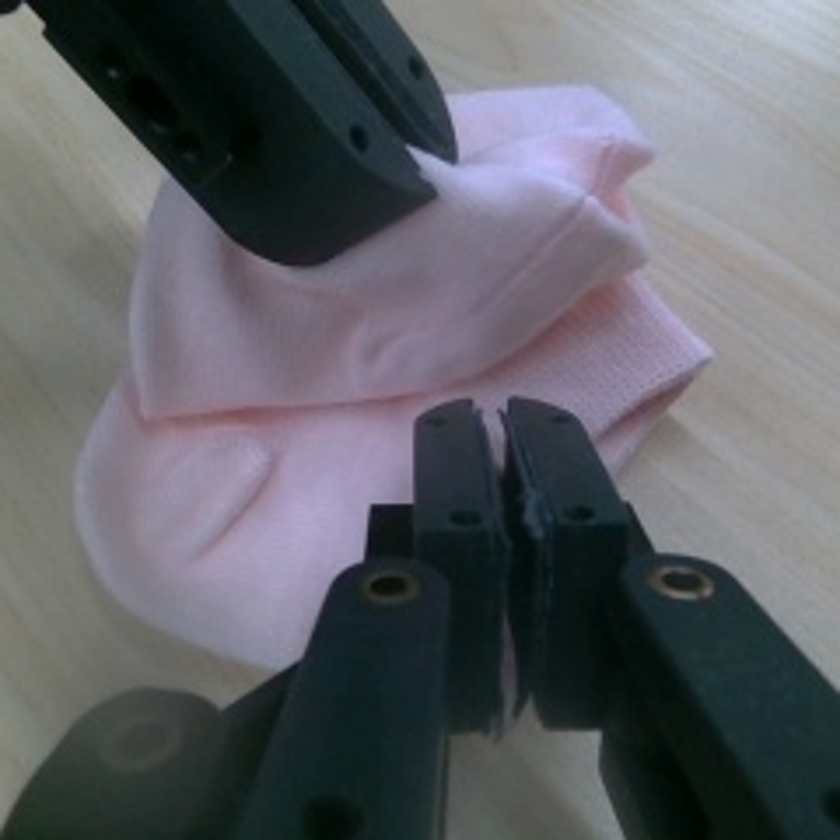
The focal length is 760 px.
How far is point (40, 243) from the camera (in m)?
0.16
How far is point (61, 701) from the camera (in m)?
0.11
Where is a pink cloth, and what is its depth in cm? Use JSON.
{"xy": [491, 306], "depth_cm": 9.6}
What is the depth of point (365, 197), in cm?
8.2
